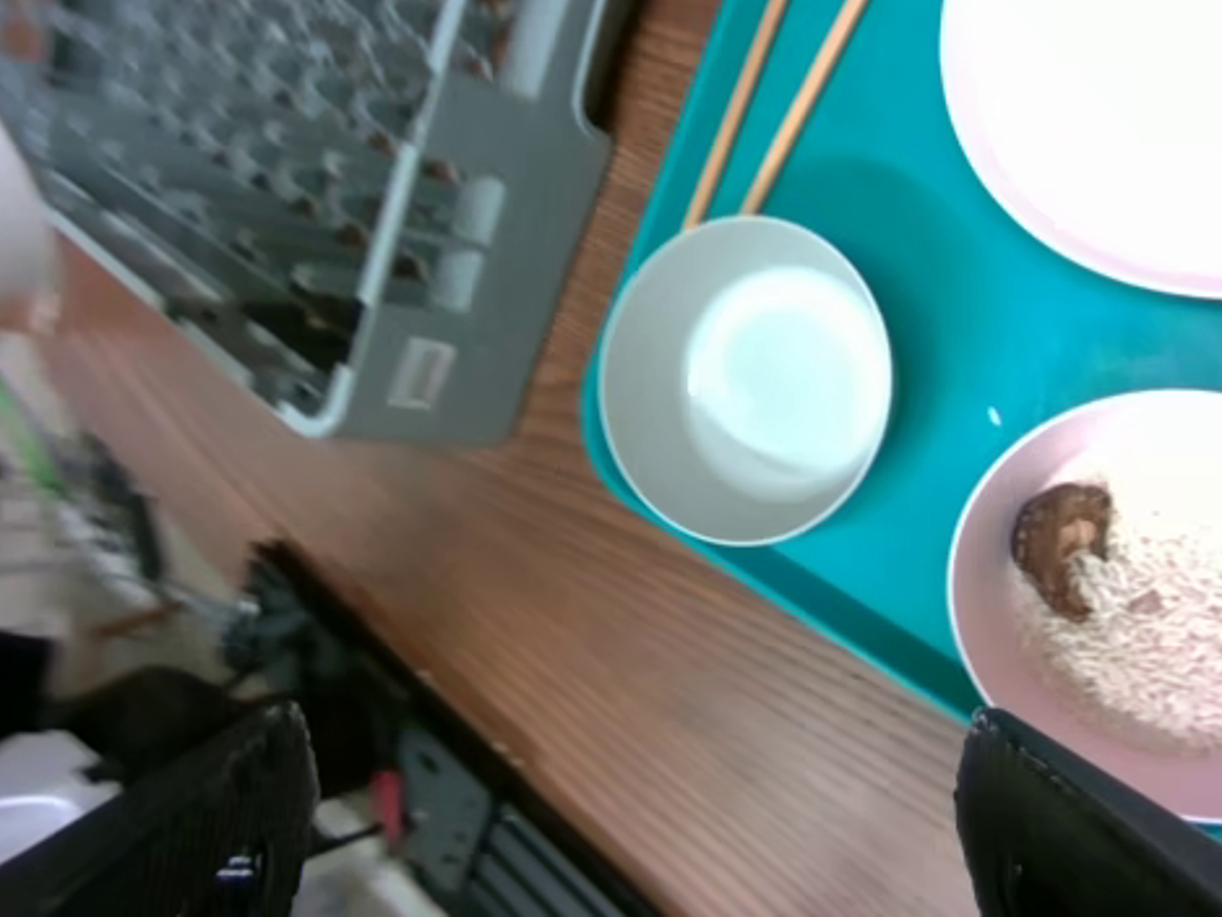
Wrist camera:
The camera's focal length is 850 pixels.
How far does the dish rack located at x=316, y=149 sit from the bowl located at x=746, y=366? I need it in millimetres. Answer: Roughly 312 millimetres.
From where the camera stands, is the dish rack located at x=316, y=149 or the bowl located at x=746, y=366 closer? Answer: The bowl, I think.
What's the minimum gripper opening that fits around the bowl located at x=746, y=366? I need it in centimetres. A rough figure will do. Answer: Around 11 centimetres across.
